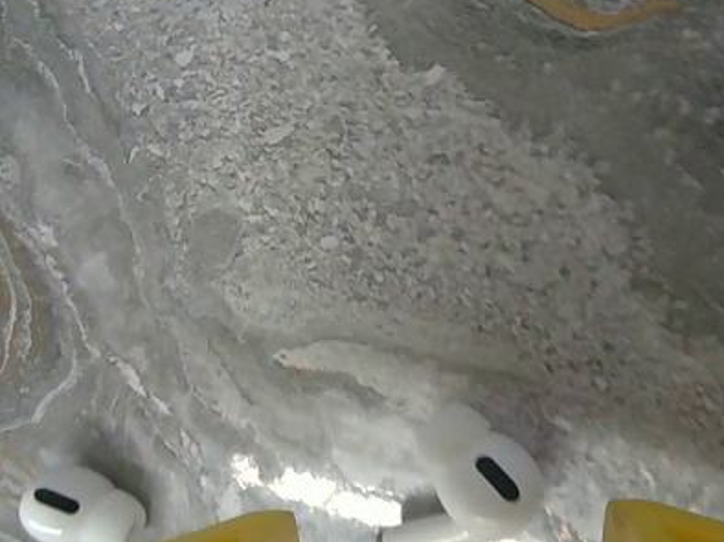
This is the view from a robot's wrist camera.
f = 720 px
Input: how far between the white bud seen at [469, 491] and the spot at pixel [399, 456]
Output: It comes to 0.021 m.
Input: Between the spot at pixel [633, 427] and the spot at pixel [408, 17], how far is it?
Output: About 0.072 m apart.
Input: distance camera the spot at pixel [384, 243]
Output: The depth is 0.119 m.
